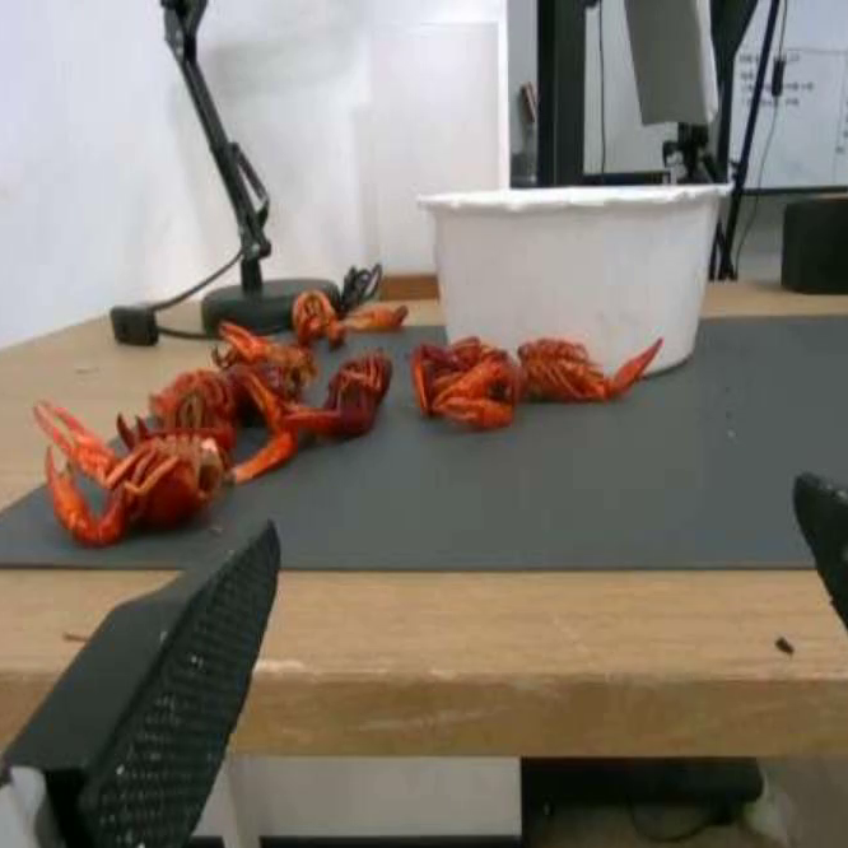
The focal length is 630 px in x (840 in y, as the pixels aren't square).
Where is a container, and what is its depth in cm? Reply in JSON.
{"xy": [597, 269], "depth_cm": 37.2}
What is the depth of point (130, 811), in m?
0.074
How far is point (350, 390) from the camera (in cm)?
35.2
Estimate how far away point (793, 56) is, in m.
2.294
